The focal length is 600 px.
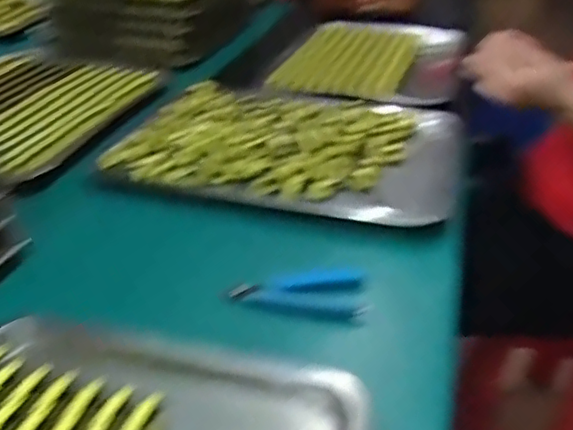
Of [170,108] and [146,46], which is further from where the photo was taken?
[146,46]

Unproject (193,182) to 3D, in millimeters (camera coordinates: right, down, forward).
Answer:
(-100, -35, 639)

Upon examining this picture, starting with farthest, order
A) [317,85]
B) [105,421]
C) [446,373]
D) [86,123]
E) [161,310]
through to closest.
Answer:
[317,85], [86,123], [161,310], [446,373], [105,421]

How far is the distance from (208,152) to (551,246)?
2.690ft

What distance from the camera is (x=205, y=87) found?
83.4 centimetres

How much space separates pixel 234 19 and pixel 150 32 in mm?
379

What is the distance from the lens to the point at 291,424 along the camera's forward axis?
1.268 ft

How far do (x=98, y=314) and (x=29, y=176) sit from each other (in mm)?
240

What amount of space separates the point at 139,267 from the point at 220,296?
3.15 inches

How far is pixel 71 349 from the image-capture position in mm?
418

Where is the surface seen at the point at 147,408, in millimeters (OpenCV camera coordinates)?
(-87, 121, 374)

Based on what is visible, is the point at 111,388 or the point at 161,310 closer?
the point at 111,388

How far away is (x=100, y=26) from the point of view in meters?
0.99

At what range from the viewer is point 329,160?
70.2 centimetres

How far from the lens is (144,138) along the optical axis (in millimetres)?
685

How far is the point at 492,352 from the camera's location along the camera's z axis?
50.71 inches

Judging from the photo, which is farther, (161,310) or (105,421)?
(161,310)

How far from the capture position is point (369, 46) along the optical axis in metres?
1.07

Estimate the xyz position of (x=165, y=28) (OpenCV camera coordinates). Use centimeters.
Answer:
(-19.7, -30.4, 97.3)

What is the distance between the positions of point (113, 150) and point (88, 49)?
0.43 metres

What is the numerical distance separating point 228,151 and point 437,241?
253mm

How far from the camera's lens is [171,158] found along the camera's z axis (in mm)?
659

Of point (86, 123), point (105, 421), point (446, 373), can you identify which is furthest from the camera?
point (86, 123)
